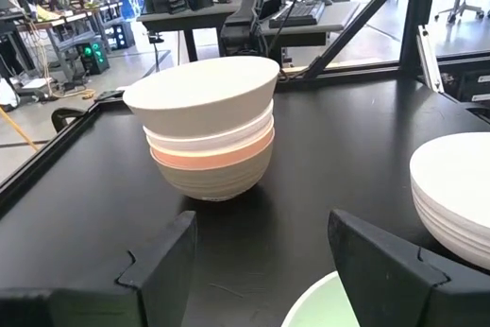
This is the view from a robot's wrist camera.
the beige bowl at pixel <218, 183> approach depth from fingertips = 206 mm
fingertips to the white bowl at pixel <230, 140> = 202 mm
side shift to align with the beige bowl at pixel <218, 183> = left 30 mm
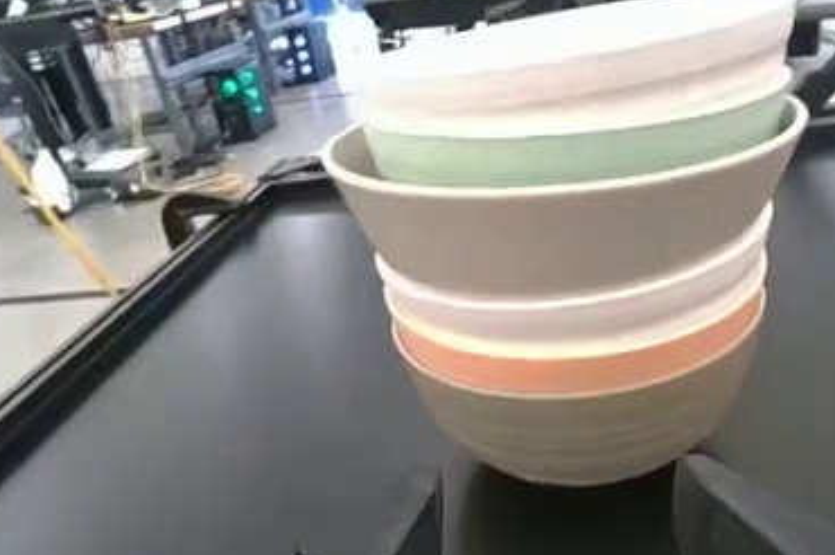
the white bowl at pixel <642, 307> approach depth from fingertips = 126 mm
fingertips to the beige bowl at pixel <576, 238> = 117 mm
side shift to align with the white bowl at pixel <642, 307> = right 35 mm
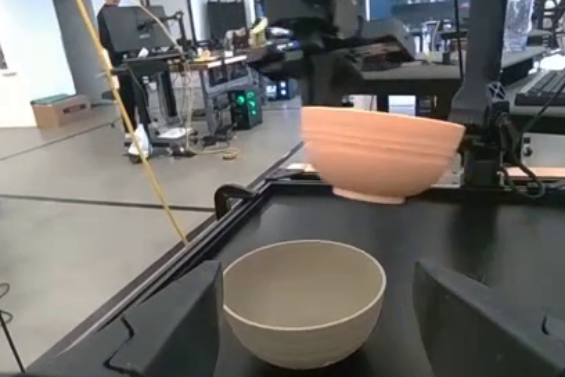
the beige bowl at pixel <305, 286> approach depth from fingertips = 320 mm
